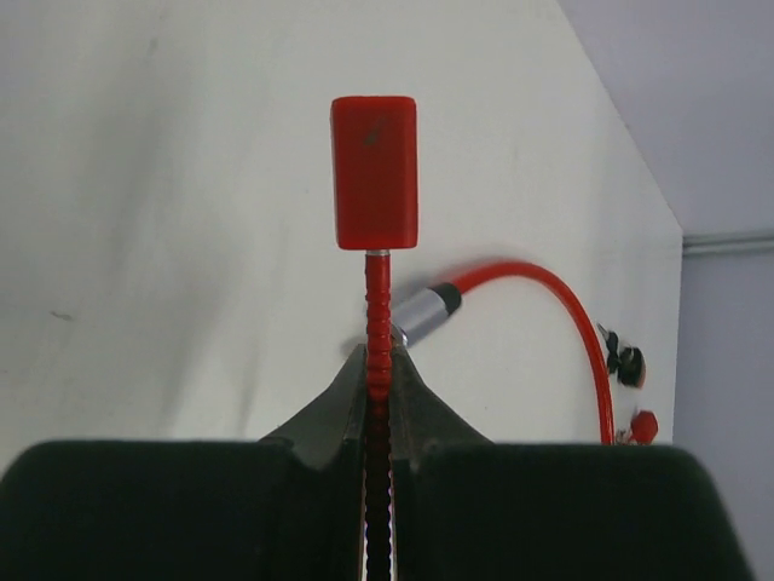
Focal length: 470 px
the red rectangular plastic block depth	4 inches
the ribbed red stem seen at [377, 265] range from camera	4 inches
